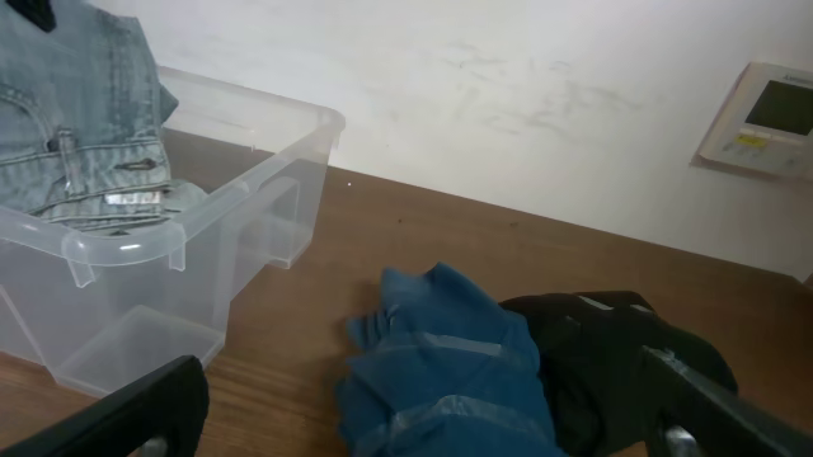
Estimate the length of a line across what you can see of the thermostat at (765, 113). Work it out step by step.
Actual span ≈ 12.9 cm
Endpoints: (752, 169), (777, 65)
Apparent span = √((777 - 752)² + (169 - 65)²) = 107 px
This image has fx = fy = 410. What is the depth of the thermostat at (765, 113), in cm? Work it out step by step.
Depth = focal length · actual span / apparent span = 410 · 12.9 / 107 = 49.4 cm
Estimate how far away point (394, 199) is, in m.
0.578
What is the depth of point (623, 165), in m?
0.578
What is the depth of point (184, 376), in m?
0.081
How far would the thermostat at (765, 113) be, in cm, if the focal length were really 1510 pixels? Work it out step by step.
Depth = focal length · actual span / apparent span = 1510 · 12.9 / 107 = 182.0 cm
